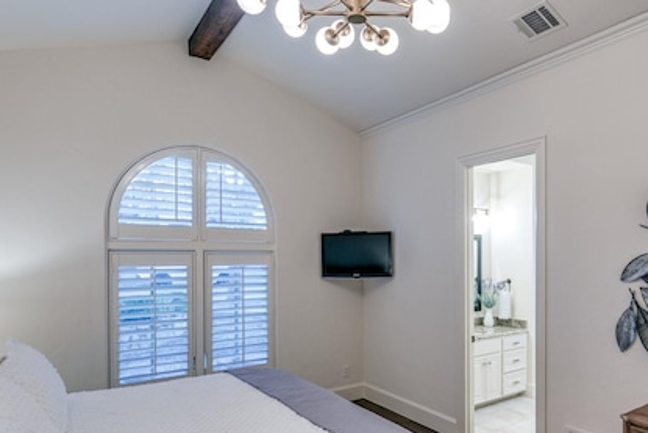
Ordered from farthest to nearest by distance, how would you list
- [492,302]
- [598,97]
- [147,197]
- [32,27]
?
[492,302], [147,197], [32,27], [598,97]

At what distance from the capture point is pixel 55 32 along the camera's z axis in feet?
11.6

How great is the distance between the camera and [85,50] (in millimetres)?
3910

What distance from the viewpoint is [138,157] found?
13.1 feet

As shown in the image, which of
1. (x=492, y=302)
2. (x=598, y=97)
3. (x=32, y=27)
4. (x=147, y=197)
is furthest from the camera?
(x=492, y=302)

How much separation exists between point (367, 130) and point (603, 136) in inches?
100

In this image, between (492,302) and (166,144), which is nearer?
(166,144)

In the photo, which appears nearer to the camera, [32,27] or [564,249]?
[564,249]

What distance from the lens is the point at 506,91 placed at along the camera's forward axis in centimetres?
327

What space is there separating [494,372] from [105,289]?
11.7ft

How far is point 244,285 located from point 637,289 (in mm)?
3203

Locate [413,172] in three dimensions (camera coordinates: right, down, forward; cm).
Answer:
(84, -40, 420)

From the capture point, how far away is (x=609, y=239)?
252cm

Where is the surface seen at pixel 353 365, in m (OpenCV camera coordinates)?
(0.33, 1.58, 4.71)

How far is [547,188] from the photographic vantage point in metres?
2.92

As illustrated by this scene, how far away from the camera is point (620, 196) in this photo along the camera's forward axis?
8.17 ft

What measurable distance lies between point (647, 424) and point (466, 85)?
2.60 meters

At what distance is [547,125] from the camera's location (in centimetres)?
296

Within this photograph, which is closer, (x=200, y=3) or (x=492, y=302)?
(x=200, y=3)

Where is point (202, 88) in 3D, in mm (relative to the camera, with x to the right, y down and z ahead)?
(-1035, -1103, 4299)

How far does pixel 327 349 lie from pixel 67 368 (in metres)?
2.18

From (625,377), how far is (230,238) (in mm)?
3289

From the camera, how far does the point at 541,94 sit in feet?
9.88
